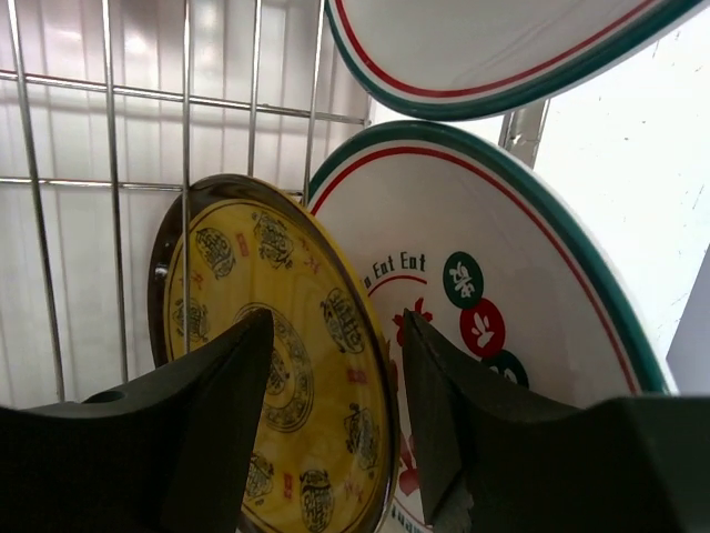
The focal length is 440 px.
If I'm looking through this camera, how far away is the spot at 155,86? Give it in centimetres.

19.5 centimetres

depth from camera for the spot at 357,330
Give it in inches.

5.3 inches

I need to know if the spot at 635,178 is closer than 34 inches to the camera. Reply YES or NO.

YES

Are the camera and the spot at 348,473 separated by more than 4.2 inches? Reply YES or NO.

YES

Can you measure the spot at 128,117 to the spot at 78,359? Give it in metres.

0.124 metres

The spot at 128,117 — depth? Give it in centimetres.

19.5 centimetres

